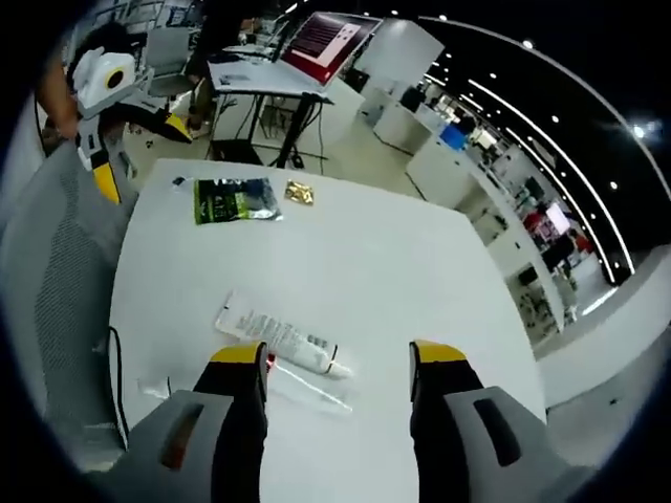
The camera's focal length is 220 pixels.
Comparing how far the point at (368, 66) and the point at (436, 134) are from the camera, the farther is the point at (368, 66).
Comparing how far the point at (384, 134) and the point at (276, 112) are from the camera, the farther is the point at (384, 134).
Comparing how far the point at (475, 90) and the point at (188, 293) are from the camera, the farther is the point at (475, 90).
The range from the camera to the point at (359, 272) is 40 centimeters.
